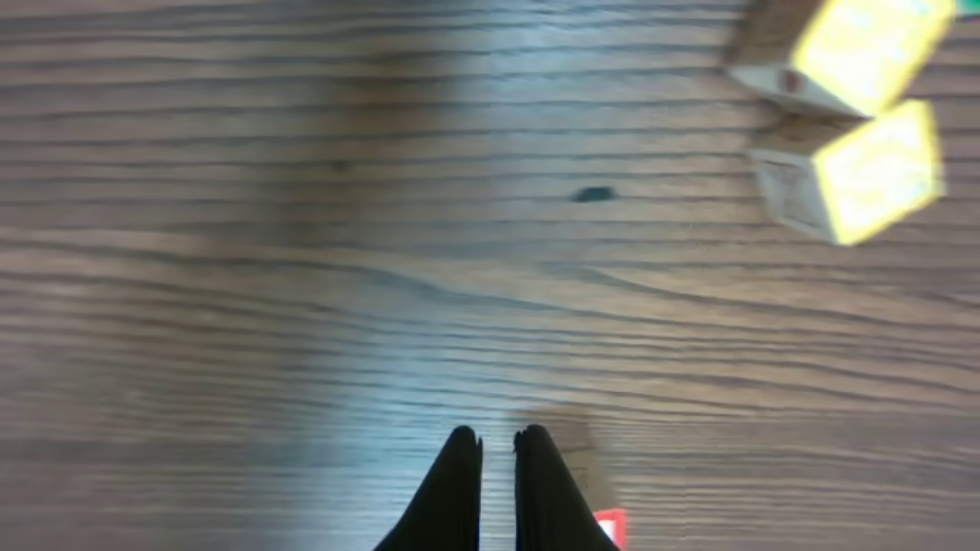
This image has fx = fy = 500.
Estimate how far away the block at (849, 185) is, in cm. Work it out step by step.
Real span: about 3.4 cm
Endpoints: (840, 119), (857, 242)
Apparent span = sqrt((857 - 840)^2 + (242 - 119)^2) = 124 px
Distance = focal length * real span / apparent span = 500 * 3.4 / 124 = 13.7 cm
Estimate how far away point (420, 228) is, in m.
0.153
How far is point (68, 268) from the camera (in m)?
0.145
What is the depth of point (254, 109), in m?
0.137
